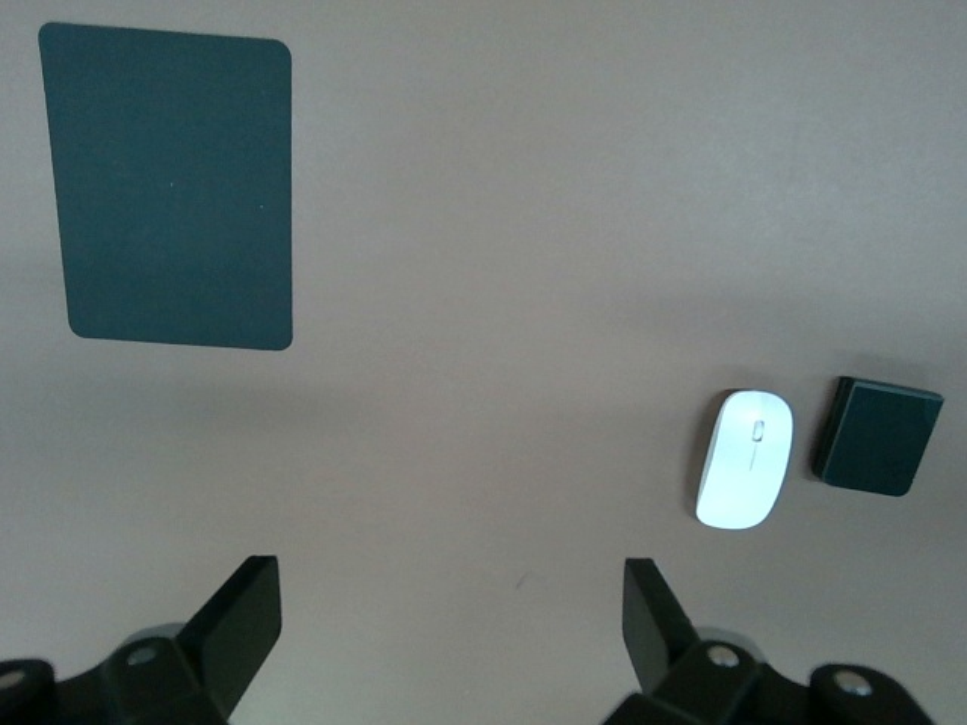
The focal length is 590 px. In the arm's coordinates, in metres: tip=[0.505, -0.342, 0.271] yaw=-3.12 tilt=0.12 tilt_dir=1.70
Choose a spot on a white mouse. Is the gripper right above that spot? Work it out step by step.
White mouse: pixel (750, 446)
Spot straight below the gripper: (469, 374)
Offset right in the picture ~ 0.205 m
Offset up in the picture ~ -0.052 m
Picture right, in the arm's axes = (cos(yaw), sin(yaw)) = (cos(-3.12), sin(-3.12)) = (-1.000, -0.022)
Picture up, in the arm's axes = (-sin(yaw), cos(yaw)) = (0.022, -1.000)
Move = offset right * picture right + offset up * picture up = 0.205 * (-1.000, -0.022) + (-0.052) * (0.022, -1.000) = (-0.206, 0.047) m
New position = tip + move = (0.505, -0.342) + (-0.206, 0.047) = (0.299, -0.295) m
Length of the move = sqrt((-0.206)**2 + 0.047**2) = 0.211 m
Lined up (within 0.02 m)? 0.211 >= 0.02, so no
